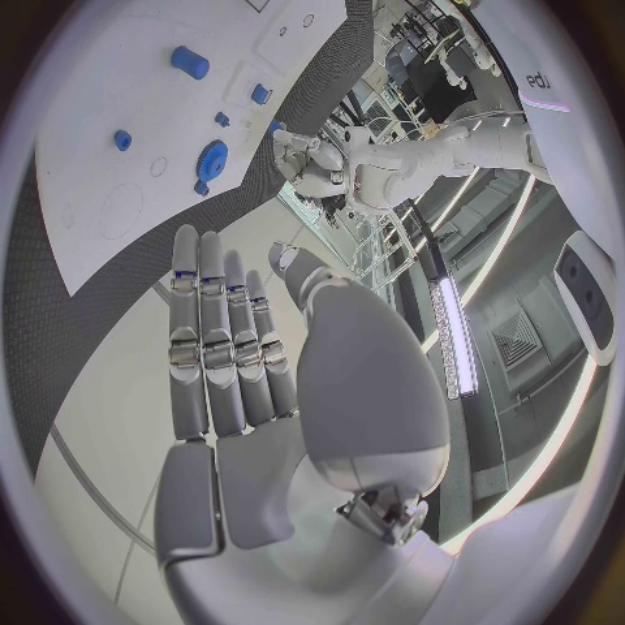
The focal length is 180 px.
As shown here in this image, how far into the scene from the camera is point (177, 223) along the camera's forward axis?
0.878 feet

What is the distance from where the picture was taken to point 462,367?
44.6 cm

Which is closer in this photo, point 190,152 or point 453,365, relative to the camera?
point 190,152

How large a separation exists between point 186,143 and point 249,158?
0.681 ft

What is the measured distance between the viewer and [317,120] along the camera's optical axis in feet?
1.51

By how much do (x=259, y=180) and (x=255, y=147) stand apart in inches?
6.83

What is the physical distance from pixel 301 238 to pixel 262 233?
1.096 feet

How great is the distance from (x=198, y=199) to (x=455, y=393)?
2.730ft

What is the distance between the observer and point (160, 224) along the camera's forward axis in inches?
8.76

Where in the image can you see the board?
[117,106]

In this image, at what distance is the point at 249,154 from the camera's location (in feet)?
1.06

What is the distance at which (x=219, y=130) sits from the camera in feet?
0.64

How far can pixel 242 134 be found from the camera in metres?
0.25

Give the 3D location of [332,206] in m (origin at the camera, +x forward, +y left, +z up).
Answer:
(1.931, -0.307, 1.019)

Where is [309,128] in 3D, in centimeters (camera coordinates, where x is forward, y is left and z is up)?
(47.0, -0.8, 50.2)

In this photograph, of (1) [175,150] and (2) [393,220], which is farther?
(2) [393,220]

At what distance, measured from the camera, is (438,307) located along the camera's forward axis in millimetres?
566

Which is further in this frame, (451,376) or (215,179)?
(451,376)
